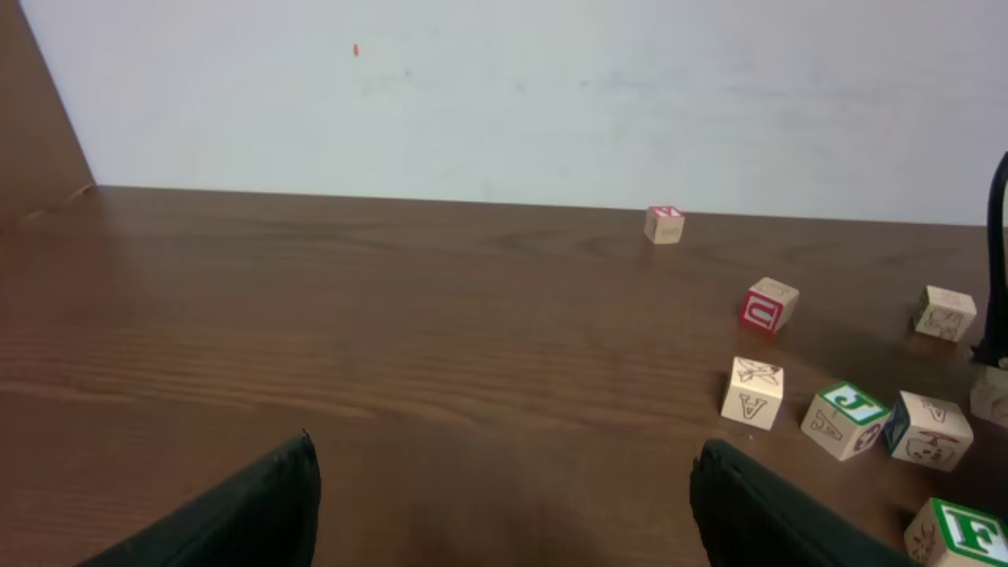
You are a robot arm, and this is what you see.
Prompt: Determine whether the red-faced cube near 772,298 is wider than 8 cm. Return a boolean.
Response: false

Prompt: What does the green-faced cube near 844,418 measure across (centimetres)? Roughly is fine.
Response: roughly 4 cm

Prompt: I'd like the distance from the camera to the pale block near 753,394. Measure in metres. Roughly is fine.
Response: That's 0.31 m.

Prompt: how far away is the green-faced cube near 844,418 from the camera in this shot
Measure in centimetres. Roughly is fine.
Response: Roughly 29 cm.

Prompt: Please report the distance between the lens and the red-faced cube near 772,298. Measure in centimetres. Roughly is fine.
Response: Somewhere near 39 cm.

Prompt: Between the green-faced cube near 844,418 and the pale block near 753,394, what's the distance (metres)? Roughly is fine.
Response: Close to 0.05 m.

